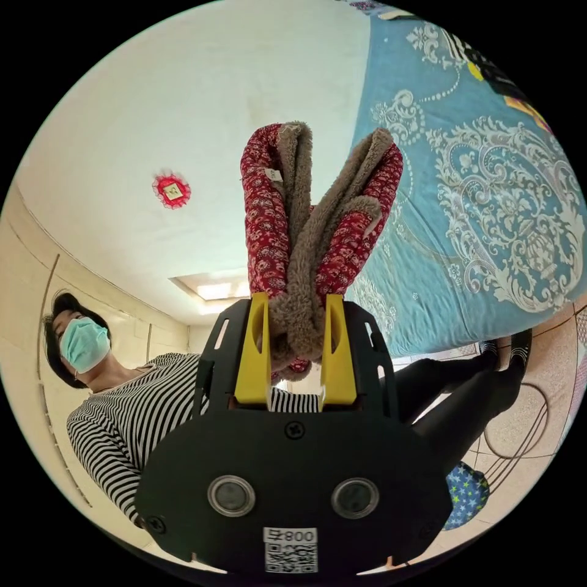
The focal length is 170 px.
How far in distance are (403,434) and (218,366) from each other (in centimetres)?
7.9

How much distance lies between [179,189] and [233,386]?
1.458 meters

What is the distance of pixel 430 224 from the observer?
1.409 feet

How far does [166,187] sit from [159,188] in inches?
2.13

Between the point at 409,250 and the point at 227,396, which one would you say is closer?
the point at 227,396

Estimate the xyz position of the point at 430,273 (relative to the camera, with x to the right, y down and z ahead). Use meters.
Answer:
(0.455, -0.081, 0.469)

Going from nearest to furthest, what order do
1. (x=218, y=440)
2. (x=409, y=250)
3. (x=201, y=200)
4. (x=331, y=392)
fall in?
(x=218, y=440) → (x=331, y=392) → (x=409, y=250) → (x=201, y=200)

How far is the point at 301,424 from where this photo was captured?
46 mm

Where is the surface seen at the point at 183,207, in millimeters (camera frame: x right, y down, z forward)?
(-911, -726, 1096)

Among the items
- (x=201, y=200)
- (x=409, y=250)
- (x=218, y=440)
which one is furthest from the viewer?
(x=201, y=200)

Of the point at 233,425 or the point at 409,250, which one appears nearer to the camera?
the point at 233,425

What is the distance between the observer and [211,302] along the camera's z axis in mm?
3253

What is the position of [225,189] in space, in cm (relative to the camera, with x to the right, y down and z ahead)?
(-51.2, -78.6, 103.9)

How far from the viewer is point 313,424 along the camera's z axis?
0.046 metres

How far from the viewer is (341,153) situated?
0.870 m

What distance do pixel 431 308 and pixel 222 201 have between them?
1456 mm

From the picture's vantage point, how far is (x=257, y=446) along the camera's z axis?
0.039 m

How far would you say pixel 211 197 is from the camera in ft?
3.532

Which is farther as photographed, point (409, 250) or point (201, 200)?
point (201, 200)

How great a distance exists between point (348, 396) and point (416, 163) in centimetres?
72.9

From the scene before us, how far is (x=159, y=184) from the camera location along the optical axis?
2.742 feet

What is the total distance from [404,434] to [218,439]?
0.062m

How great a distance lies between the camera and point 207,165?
2.717ft
